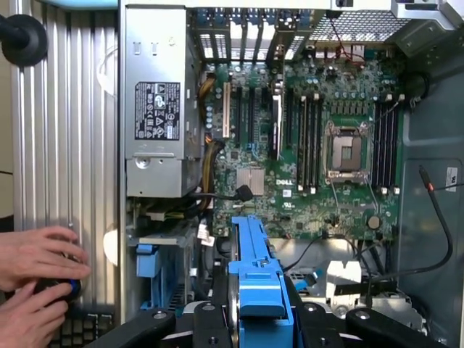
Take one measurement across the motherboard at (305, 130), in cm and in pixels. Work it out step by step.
Actual span: about 29.4 cm
Edge pixels: (305, 58), (305, 238)
Span in the image = 238 - 58 = 180 px
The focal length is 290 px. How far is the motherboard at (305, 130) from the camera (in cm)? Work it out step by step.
Distance = focal length * actual span / span in the image = 290 * 29.4 / 180 = 47.4 cm
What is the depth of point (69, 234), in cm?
48.2
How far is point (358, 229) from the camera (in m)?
0.475
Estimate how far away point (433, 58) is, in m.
0.391
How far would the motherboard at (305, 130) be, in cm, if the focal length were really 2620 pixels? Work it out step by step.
Distance = focal length * actual span / span in the image = 2620 * 29.4 / 180 = 427.9 cm
